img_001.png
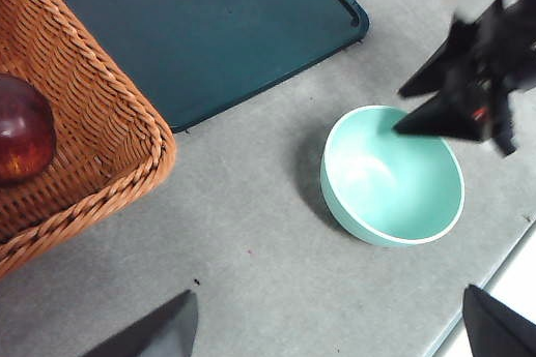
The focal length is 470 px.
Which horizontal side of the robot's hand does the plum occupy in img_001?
Left.
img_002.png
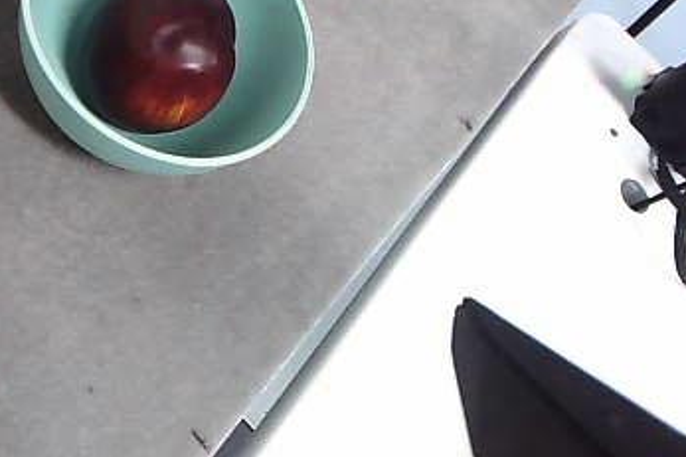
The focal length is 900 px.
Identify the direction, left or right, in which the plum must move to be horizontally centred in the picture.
Right.
